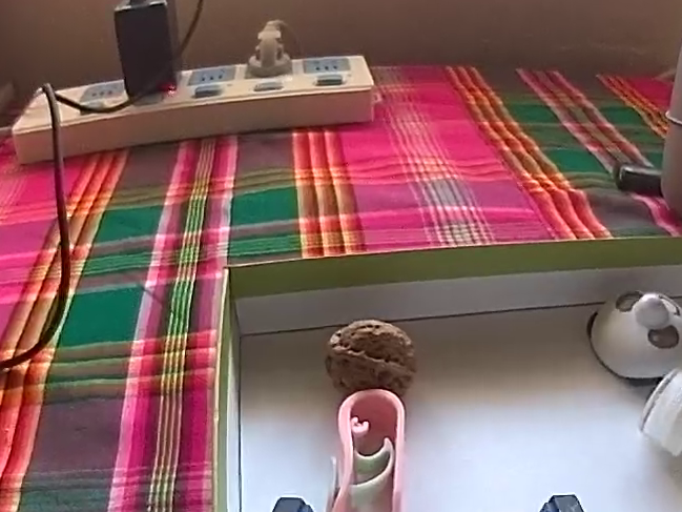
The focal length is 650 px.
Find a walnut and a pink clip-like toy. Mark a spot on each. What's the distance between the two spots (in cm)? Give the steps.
Walnut: at (370, 355), depth ≈ 21.6 cm
Pink clip-like toy: at (368, 466), depth ≈ 20.1 cm
Difference in the image plane ≈ 3.4 cm
Depth difference = 21.6 - 20.1 = 1.5 cm
Straight-line distance = √(difference in the image plane² + depth difference²) = √(3.4² + 1.5²) = 3.7 cm
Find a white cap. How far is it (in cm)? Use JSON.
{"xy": [678, 411], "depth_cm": 20.2}
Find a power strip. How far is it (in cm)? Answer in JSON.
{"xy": [194, 108], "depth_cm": 38.0}
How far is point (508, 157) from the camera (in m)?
0.39
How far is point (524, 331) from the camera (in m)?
0.26
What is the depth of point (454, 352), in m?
0.25
